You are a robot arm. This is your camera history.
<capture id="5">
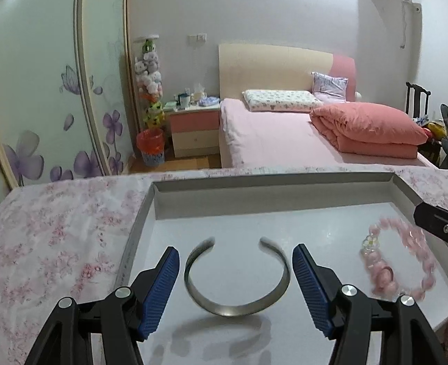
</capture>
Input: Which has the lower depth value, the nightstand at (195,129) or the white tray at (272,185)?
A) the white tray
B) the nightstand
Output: A
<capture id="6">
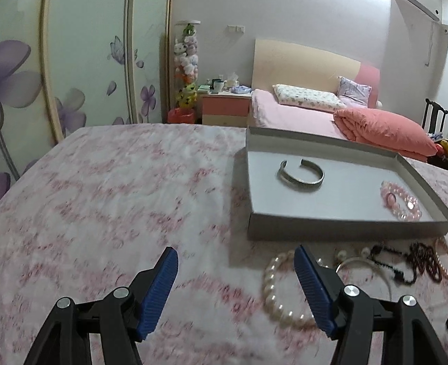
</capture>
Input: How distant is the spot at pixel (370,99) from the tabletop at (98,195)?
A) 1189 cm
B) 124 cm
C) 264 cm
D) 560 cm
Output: C
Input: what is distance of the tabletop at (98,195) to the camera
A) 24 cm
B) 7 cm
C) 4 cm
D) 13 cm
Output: A
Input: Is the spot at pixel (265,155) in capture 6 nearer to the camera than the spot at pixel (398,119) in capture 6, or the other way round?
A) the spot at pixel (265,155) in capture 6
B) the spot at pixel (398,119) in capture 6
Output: A
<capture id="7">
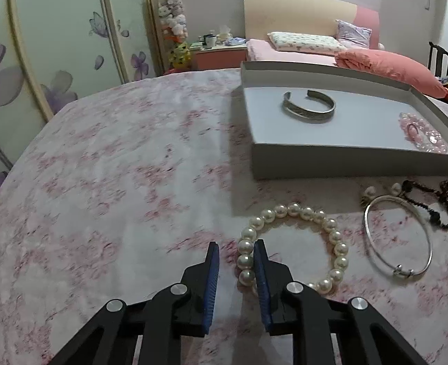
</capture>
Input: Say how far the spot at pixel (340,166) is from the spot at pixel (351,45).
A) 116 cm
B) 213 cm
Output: B
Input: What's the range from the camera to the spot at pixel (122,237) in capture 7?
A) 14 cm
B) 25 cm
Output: A
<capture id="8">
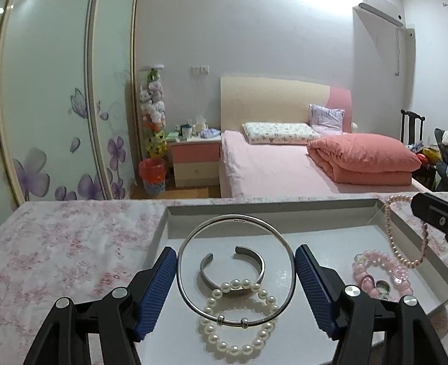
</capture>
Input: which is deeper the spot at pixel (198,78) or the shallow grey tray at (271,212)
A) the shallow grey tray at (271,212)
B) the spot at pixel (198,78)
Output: B
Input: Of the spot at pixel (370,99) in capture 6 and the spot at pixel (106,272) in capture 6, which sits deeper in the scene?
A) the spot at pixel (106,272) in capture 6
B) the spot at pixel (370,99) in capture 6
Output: B
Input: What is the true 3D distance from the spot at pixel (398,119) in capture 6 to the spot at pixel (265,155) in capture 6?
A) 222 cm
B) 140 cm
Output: B
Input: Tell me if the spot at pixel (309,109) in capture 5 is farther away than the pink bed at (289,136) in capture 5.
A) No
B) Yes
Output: B
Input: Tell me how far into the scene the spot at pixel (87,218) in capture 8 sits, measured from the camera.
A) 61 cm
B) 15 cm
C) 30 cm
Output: C
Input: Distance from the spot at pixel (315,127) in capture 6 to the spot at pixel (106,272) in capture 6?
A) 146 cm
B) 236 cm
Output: A
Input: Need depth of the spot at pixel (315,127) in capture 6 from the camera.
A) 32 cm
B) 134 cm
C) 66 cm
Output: B
